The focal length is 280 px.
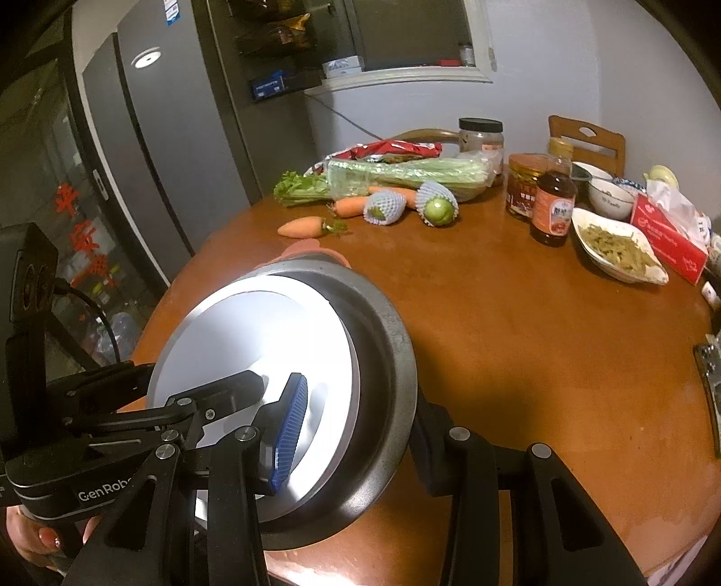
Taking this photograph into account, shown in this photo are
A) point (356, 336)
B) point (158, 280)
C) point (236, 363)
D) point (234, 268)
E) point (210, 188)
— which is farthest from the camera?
point (158, 280)

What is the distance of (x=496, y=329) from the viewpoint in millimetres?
246

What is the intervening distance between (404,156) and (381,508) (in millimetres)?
523

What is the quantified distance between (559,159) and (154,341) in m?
0.60

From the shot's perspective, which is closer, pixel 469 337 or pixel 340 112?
pixel 469 337

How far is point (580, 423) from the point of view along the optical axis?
0.16 m

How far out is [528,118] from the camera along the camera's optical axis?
35.90 inches

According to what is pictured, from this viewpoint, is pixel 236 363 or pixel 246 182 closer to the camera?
pixel 236 363

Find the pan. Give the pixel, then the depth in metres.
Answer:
(388, 361), 0.102 metres

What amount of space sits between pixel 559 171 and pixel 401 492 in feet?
1.31

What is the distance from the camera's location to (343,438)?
78 mm

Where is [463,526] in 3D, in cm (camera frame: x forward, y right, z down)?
(4.3, 2.3, 4.6)

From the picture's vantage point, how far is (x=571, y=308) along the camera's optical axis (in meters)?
0.24

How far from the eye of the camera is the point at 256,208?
0.58m

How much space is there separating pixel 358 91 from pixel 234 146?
2.375 ft

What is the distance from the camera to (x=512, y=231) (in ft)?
1.18

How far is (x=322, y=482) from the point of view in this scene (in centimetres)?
7.3

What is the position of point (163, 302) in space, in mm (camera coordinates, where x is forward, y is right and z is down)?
(383, -319, -11)

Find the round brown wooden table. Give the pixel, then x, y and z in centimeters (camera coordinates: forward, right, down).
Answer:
(518, 325), at (24.4, 16.3, 1.7)
